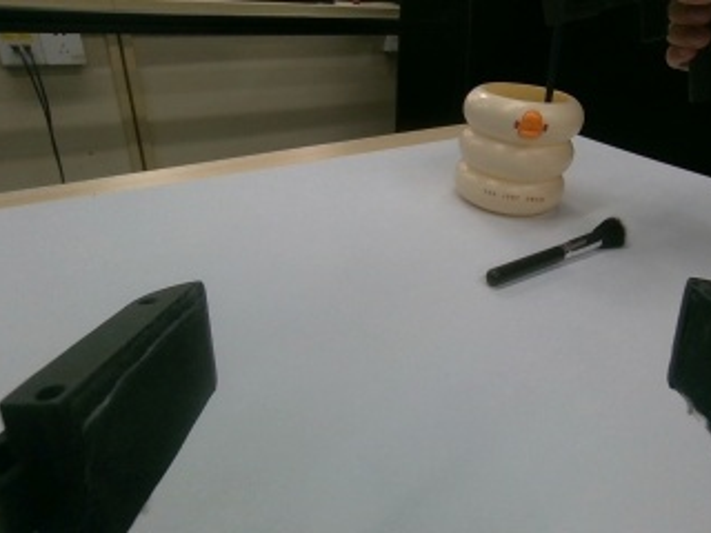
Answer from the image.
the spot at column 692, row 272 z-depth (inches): 14
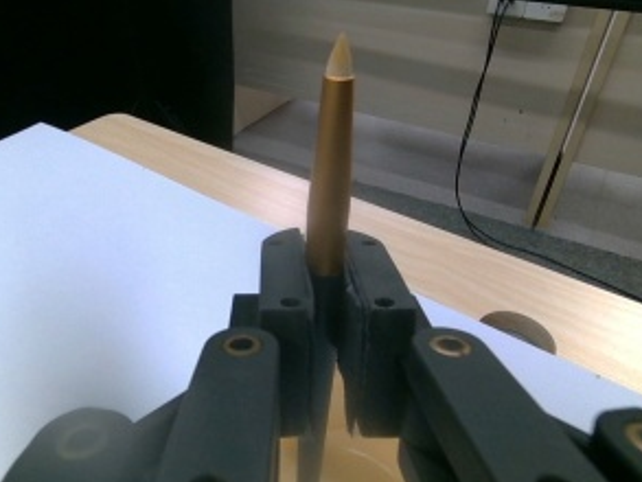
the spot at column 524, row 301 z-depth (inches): 14
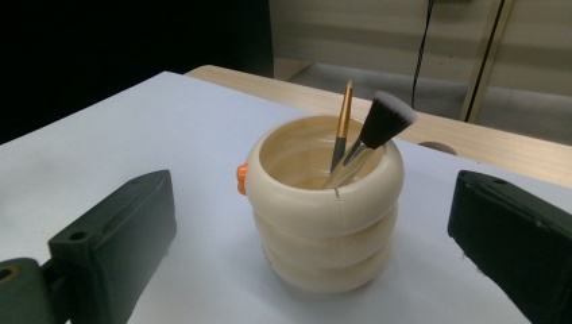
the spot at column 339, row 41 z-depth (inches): 59
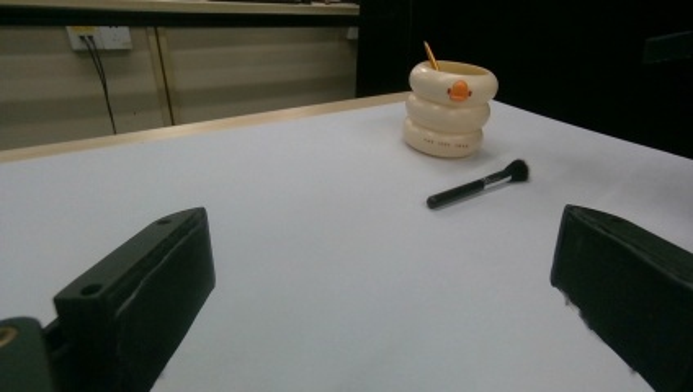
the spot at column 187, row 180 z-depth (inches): 13
